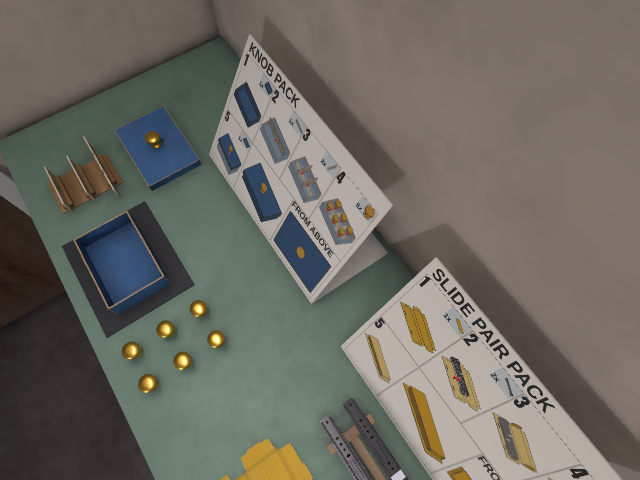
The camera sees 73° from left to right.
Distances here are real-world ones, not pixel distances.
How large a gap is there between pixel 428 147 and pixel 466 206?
0.315ft

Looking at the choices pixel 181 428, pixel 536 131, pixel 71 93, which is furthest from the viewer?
pixel 71 93

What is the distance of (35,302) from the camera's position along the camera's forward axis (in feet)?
5.329

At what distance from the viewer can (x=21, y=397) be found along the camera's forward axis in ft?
5.042

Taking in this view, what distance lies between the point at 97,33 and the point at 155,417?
825 mm

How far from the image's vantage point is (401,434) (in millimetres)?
764

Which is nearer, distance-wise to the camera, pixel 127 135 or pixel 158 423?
pixel 158 423

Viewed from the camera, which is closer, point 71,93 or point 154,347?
point 154,347

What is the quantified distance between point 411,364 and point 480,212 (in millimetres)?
281

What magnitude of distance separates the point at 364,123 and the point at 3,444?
1649 millimetres

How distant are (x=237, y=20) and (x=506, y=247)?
2.571ft

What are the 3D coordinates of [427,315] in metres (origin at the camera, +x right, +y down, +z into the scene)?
(0.163, 0.114, 0.654)

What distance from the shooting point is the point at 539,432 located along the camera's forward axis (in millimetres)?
570

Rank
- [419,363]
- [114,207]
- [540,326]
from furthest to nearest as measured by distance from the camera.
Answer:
[114,207]
[419,363]
[540,326]

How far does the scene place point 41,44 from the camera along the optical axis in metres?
0.910

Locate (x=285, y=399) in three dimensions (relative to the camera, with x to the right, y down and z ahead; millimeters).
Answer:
(-63, 292, 791)

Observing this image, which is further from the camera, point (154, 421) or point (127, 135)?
point (127, 135)

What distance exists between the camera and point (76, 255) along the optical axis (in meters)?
0.892

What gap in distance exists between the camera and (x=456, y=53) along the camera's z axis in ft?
1.486

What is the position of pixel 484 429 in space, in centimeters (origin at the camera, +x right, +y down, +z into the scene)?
(24.1, 27.8, 63.3)

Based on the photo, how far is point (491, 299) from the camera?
0.668 metres

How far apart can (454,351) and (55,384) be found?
4.971 ft

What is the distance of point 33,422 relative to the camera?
150.6 centimetres
